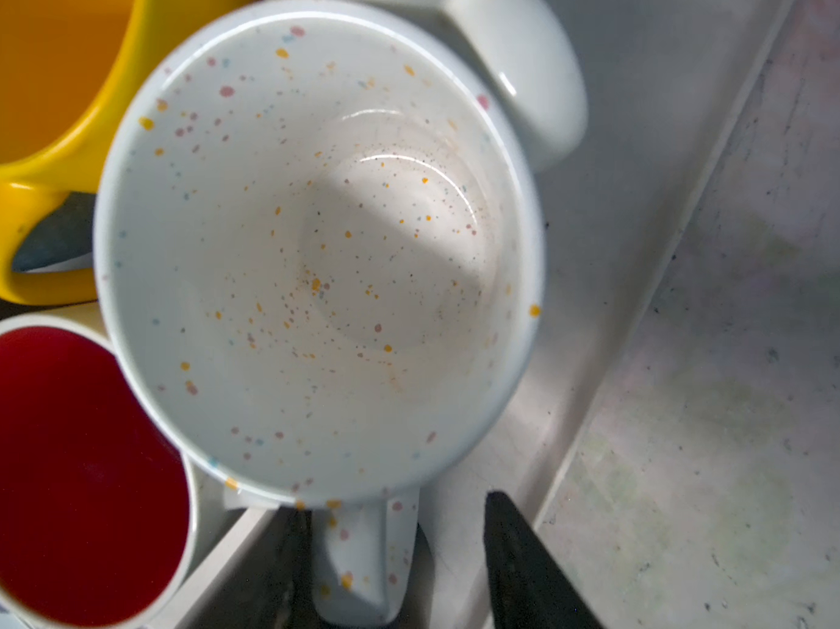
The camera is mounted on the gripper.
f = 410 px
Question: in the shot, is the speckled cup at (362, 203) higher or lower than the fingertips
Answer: higher

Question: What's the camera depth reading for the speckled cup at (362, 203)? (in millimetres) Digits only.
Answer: 145

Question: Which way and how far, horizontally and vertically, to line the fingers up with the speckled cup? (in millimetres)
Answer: 8 left; 44 up

